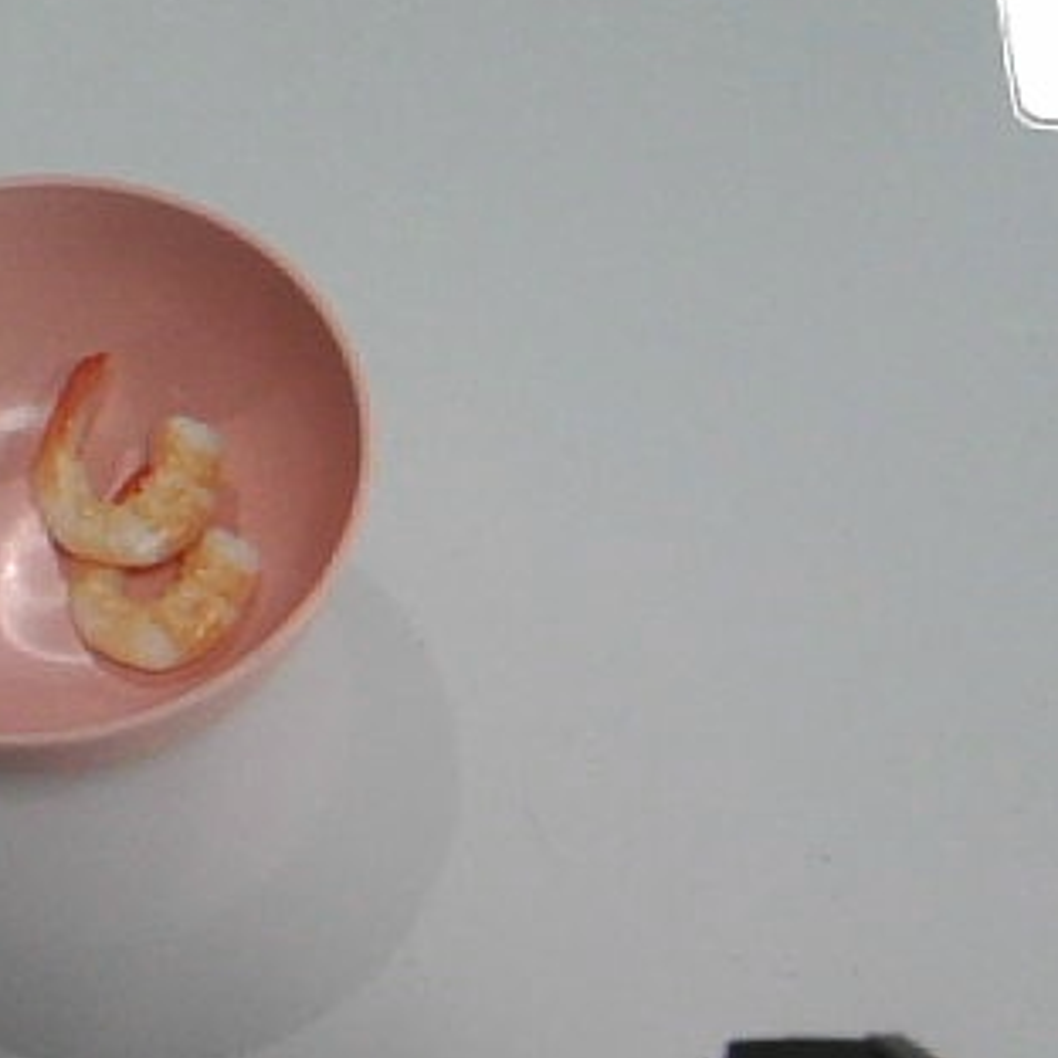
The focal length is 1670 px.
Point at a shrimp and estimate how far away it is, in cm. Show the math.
Pixel: (167, 632)
Edges: (75, 627), (256, 582)
Apparent size = √((256 − 75)² + (627 − 582)²) = 187 px
Actual size ≈ 4.1 cm
Depth = focal length × actual size ÷ apparent size = 1670 × 4.1 ÷ 187 = 36.6 cm
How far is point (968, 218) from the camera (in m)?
0.437
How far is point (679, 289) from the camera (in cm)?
42.4
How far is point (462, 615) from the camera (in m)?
0.383
